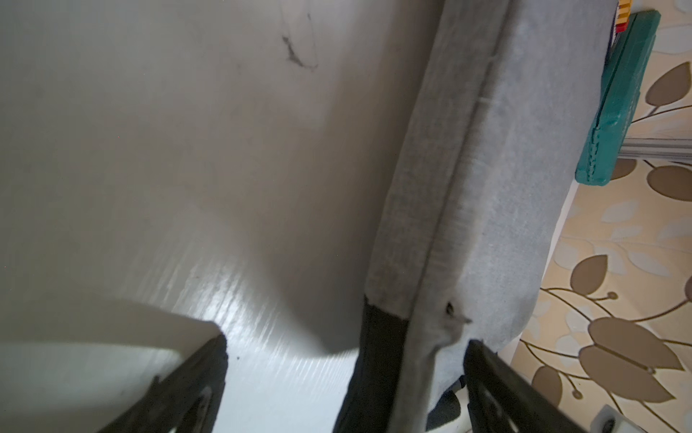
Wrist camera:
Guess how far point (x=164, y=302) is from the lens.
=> 3.1 inches
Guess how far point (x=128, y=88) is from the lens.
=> 2.4 inches
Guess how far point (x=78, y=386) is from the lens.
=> 2.8 inches
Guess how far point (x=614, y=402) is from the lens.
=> 20.3 inches
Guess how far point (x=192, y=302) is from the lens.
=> 3.4 inches
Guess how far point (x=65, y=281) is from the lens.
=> 2.5 inches
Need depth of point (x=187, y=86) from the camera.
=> 2.7 inches
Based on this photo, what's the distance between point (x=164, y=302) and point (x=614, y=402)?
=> 33.4 inches
